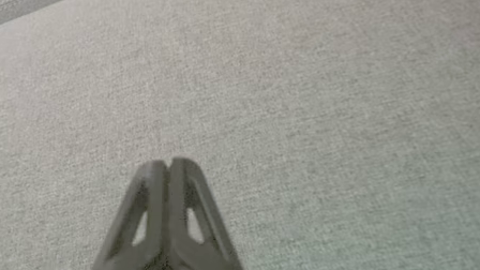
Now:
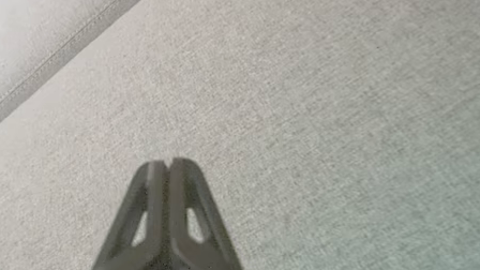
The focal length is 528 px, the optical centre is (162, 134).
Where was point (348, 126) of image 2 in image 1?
[374, 141]
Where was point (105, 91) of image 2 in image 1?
[120, 33]
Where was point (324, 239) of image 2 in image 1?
[326, 237]
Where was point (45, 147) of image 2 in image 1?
[41, 67]
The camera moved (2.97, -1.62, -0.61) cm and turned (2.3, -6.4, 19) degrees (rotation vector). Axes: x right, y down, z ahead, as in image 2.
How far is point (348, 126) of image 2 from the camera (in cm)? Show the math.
Same point in image 1: (374, 141)
Lens distortion: small
With the camera's turn undone = (374, 141) rotated by (-2.3, 6.4, -19) degrees = (438, 80)
Disparity in x = 438 - 348 = 90 px
Pixels from centre = 438 - 162 = 276 px
Depth = (focal length · move right - pixels from centre · move ahead) / disparity = (528 · 2.97 - 276 · (-0.61)) / 90 = (1568.16 - (-168.36)) / 90 = 1736.52 / 90 = 19.3 cm
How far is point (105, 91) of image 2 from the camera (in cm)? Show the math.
Same point in image 1: (120, 33)
Lens distortion: small
With the camera's turn undone = (120, 33) rotated by (-2.3, 6.4, -19) degrees = (151, 64)
Disparity in x = 151 - 105 = 46 px
Pixels from centre = 151 - 162 = -11 px
Depth = (focal length · move right - pixels from centre · move ahead) / disparity = (528 · 2.97 - (-11) · (-0.61)) / 46 = (1568.16 - 6.71) / 46 = 1561.45 / 46 = 33.9 cm
